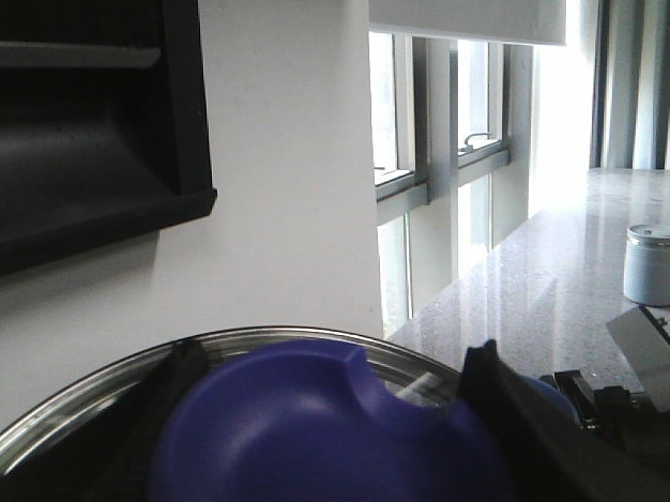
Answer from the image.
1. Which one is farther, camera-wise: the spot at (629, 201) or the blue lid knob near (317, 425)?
The farther one is the spot at (629, 201).
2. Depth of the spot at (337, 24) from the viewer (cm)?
Estimated at 65.6 cm.
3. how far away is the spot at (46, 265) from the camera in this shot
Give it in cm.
It's roughly 39.7 cm from the lens.
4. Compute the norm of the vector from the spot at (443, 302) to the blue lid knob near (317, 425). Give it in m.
Looks like 0.925 m.
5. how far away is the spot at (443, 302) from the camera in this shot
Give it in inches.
It's roughly 39.6 in from the lens.
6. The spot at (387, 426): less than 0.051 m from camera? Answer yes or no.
no
